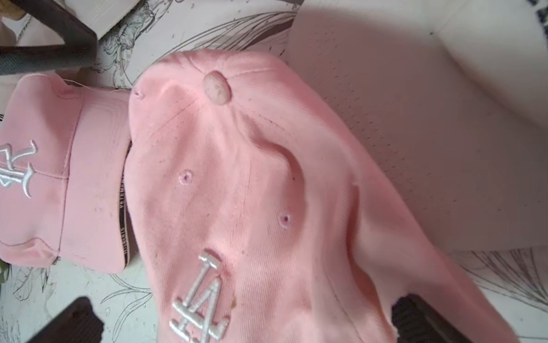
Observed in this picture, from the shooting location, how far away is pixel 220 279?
0.162 m

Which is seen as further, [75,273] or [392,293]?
[75,273]

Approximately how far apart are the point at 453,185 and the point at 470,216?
0.047 feet

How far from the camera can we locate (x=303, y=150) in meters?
0.133

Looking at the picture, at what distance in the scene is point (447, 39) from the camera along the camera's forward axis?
0.136m

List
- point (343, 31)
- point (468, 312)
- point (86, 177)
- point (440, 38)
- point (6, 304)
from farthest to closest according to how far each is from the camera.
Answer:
point (6, 304), point (86, 177), point (343, 31), point (440, 38), point (468, 312)

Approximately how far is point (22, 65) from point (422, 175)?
198 millimetres

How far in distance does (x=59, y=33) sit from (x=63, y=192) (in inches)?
6.83

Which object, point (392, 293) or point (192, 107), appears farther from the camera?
point (192, 107)

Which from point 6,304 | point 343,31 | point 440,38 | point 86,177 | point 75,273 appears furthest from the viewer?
point 6,304

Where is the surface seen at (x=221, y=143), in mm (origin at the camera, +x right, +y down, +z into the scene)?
(-29, -15, 166)

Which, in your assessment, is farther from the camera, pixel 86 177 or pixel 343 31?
pixel 86 177

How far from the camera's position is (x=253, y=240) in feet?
0.507

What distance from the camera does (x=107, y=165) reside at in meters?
0.230

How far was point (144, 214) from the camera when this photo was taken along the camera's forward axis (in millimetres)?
173

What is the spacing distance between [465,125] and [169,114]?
14.5cm

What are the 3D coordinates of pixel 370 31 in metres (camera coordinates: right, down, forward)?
(0.050, -0.069, 0.162)

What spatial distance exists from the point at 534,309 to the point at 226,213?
14.0 cm

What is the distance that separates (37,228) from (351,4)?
319 millimetres

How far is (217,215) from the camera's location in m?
0.174

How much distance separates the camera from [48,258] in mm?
314

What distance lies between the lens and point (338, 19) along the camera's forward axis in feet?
0.572

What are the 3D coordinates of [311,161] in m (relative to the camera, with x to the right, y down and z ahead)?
(0.015, -0.004, 0.133)
